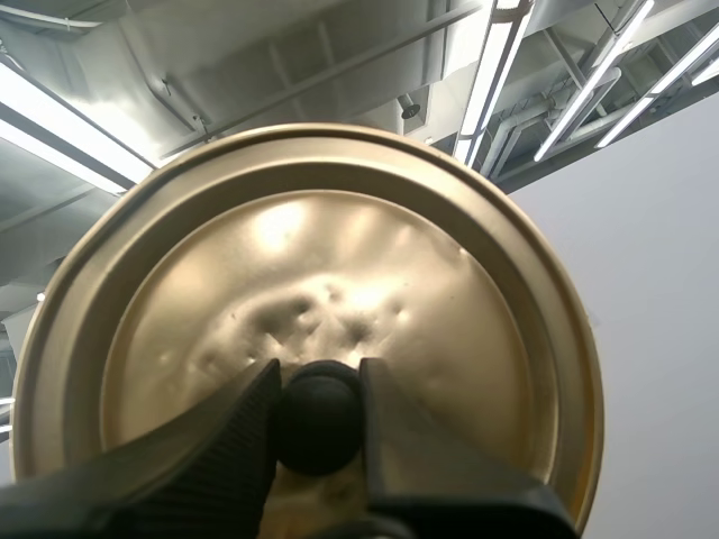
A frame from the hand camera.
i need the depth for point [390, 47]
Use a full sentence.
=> In this image, the depth of point [390, 47] is roughly 2.04 meters.
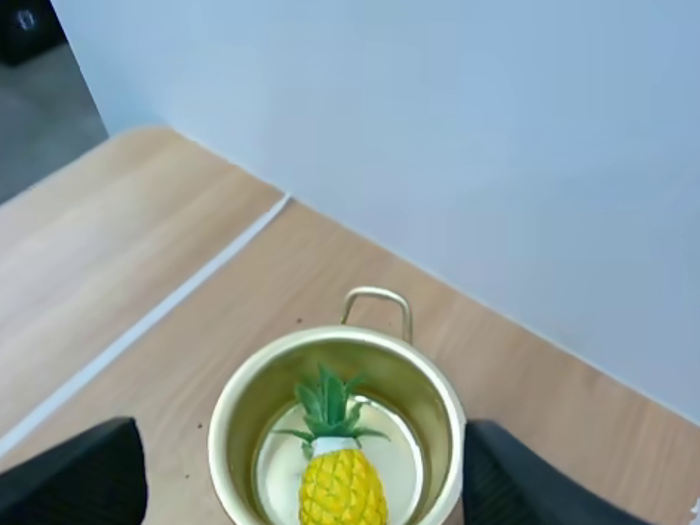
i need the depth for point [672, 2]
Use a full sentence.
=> In this image, the depth of point [672, 2] is roughly 0.28 meters.
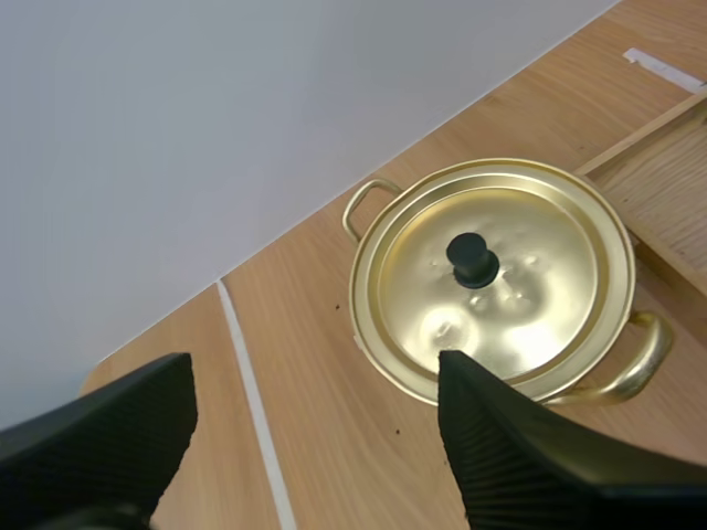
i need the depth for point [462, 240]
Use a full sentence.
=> In this image, the depth of point [462, 240] is roughly 0.25 meters.
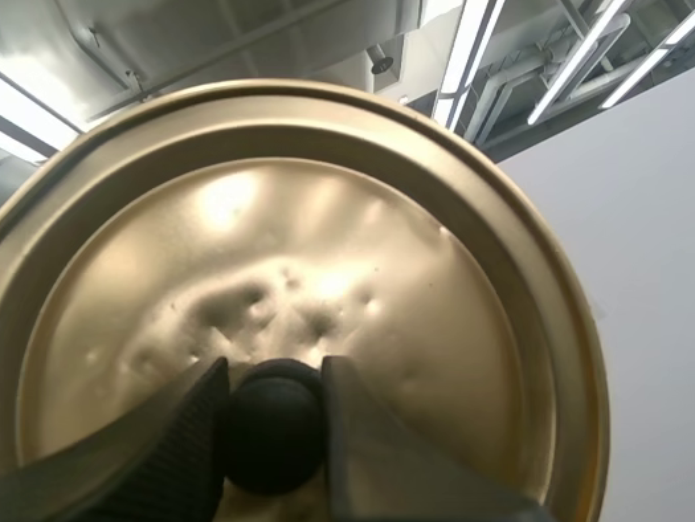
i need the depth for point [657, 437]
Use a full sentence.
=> In this image, the depth of point [657, 437] is roughly 0.72 meters.
